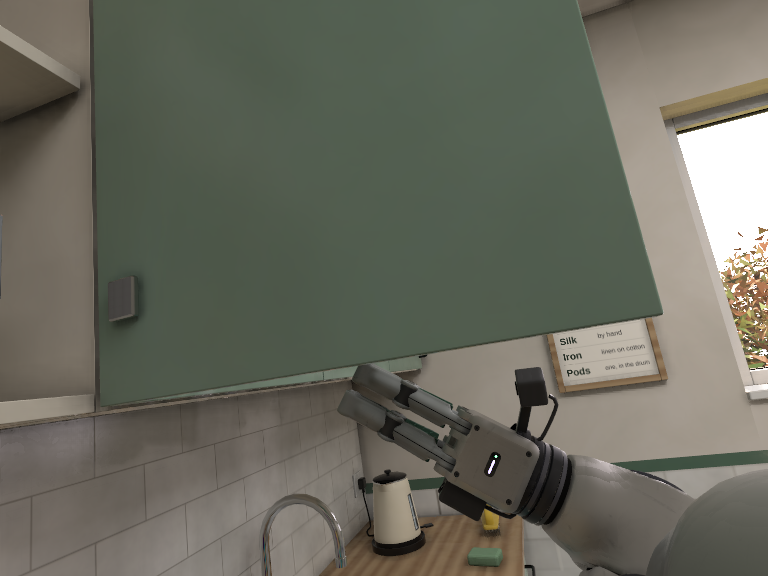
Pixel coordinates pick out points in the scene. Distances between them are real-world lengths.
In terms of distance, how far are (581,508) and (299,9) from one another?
471 mm

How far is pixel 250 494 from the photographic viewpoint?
3.595ft

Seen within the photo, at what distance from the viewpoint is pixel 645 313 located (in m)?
0.259

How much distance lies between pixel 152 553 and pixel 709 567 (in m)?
0.951

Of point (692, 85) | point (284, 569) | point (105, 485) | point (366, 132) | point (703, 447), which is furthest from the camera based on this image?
point (692, 85)

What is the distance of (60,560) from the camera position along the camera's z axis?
651 mm

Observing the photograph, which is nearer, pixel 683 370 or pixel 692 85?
pixel 683 370

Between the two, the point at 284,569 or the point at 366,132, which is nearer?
the point at 366,132

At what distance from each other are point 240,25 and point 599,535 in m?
0.527

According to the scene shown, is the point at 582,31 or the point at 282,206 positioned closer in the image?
the point at 582,31

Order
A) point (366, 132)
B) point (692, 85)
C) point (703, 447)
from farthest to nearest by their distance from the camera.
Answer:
point (692, 85), point (703, 447), point (366, 132)

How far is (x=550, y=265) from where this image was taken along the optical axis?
282 mm

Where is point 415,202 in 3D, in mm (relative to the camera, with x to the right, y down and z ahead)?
(23, -63, 323)

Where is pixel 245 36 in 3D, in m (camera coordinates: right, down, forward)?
(-0.130, -0.236, 0.410)

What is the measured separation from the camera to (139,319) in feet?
1.359

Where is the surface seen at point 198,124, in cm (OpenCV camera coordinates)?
(-17.7, -15.6, 41.9)

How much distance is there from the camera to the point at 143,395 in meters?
0.400

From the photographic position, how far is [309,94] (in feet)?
1.225

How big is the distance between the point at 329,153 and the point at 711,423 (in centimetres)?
170.7

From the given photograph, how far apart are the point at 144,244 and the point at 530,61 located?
0.374m

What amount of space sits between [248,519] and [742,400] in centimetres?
159.2

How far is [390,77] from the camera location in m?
0.345

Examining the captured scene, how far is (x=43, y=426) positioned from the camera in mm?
665
